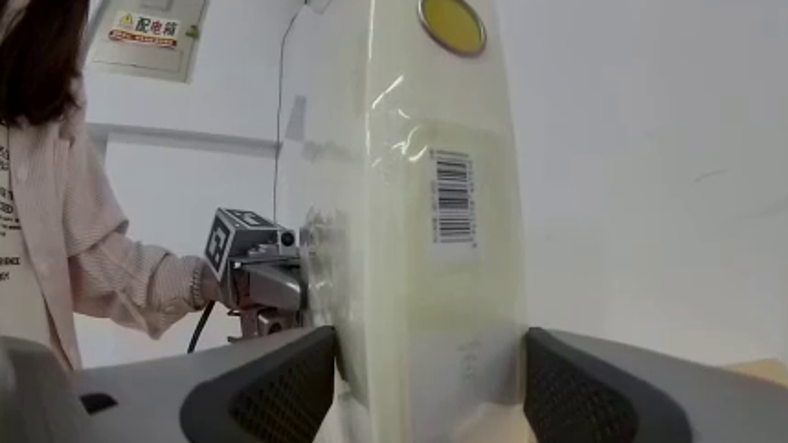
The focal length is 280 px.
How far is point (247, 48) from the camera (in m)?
0.941
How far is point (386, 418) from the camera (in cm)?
7.8
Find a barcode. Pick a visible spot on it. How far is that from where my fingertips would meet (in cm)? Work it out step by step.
Where the fingertips would meet: pixel (411, 314), depth ≈ 10.7 cm
Barcode: pixel (454, 197), depth ≈ 9.7 cm
Forward = object depth - fingertip depth = 9.7 - 10.7 = -1.0 cm
Right of the fingertips ≈ 1.6 cm
Down from the fingertips ≈ -4.8 cm
Distance = √(forward² + right² + down²) = √((-1.0)² + 1.6² + (-4.8)²) = 5.2 cm
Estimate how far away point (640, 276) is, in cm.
36.5
